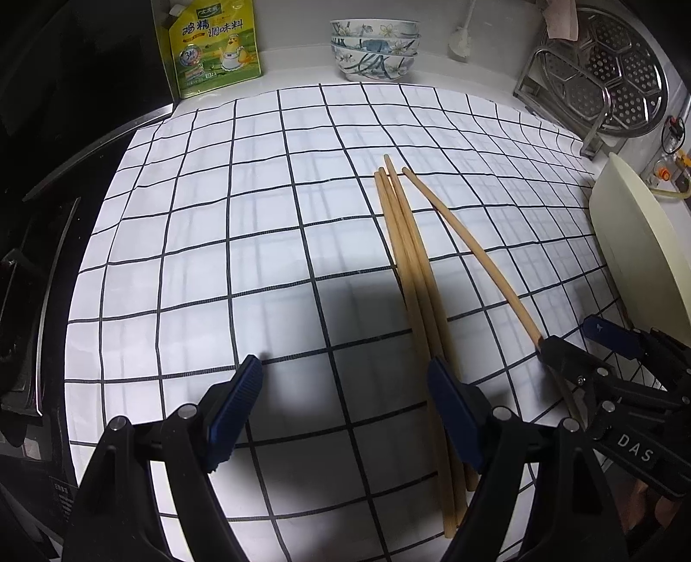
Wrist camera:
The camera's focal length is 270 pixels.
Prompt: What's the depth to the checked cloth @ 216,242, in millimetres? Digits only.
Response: 149

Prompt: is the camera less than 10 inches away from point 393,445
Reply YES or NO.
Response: YES

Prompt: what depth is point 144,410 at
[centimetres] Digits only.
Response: 10

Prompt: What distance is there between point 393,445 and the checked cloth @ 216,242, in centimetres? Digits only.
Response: 15

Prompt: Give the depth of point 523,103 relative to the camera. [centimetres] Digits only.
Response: 37

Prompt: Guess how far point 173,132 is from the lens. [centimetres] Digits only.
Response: 20

